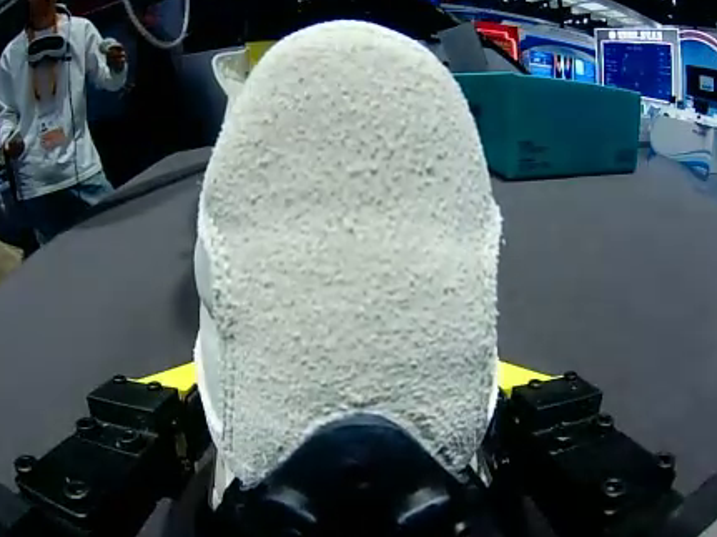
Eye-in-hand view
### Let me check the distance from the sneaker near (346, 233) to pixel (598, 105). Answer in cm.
53.0

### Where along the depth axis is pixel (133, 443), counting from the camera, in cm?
5.8

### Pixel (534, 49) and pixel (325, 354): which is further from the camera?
pixel (534, 49)

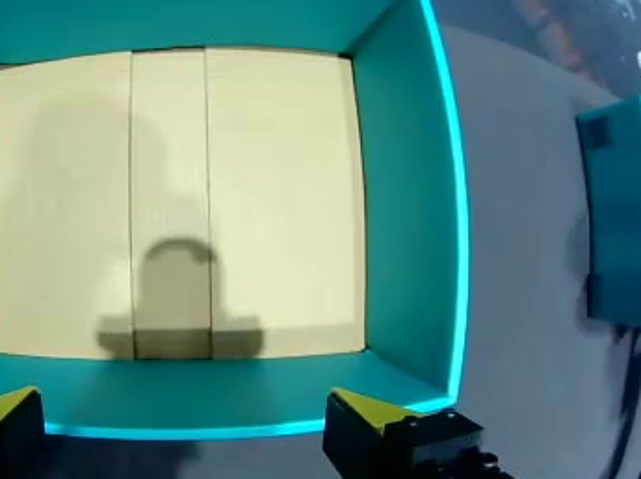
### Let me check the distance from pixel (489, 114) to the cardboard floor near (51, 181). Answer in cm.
47.8

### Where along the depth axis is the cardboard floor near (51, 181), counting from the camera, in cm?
27.5

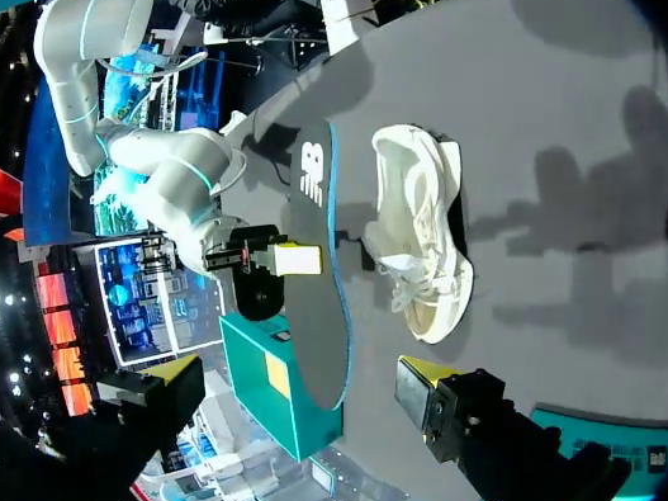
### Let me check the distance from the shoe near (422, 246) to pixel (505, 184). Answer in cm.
14.9

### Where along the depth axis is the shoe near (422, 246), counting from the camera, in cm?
27.6

